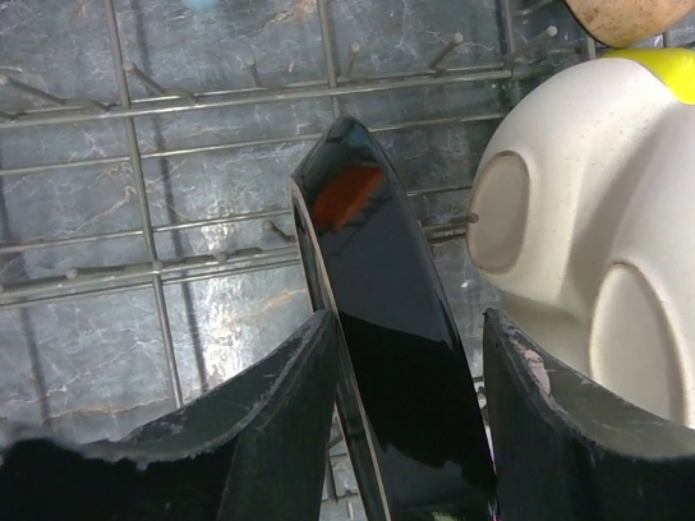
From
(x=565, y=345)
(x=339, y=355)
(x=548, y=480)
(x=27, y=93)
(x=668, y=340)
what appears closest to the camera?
(x=548, y=480)

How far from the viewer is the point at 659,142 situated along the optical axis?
19.6 centimetres

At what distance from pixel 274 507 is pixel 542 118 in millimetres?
209

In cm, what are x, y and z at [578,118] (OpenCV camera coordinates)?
(9.7, -6.0, 22.1)

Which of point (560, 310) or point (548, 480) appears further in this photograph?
point (560, 310)

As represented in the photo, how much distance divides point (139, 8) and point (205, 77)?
51mm

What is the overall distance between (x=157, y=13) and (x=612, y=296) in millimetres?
293

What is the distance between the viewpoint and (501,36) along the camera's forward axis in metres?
0.346

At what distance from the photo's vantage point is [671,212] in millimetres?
189

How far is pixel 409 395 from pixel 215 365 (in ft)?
0.770

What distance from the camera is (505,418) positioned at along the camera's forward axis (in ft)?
0.342

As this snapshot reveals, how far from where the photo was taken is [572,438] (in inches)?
2.48

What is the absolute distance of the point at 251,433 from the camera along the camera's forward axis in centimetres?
7.4

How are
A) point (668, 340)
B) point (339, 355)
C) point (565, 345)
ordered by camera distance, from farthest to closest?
point (565, 345)
point (668, 340)
point (339, 355)

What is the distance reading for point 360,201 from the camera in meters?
0.158

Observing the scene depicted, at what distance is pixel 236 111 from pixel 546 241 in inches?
7.94

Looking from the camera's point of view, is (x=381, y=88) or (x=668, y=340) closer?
(x=668, y=340)

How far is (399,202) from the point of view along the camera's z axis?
0.155 metres

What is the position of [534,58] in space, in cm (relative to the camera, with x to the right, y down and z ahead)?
(12.3, -13.3, 34.8)

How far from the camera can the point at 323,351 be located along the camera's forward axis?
0.121m

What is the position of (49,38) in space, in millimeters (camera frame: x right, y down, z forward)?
(-166, -124, 328)

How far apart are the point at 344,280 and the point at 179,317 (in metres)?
0.220

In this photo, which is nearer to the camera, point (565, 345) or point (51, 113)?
point (565, 345)
